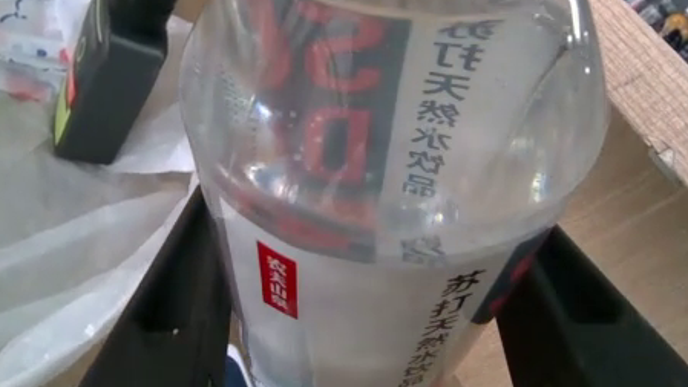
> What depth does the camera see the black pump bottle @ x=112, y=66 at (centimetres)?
25.9 centimetres.
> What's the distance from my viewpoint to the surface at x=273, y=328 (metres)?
0.089 metres.
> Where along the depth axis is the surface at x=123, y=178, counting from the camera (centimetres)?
31.3 centimetres.
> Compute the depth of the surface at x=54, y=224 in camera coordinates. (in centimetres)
27.0 centimetres.
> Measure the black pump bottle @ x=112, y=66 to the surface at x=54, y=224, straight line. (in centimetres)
9.5 centimetres.
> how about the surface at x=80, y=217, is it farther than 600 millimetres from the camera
No.
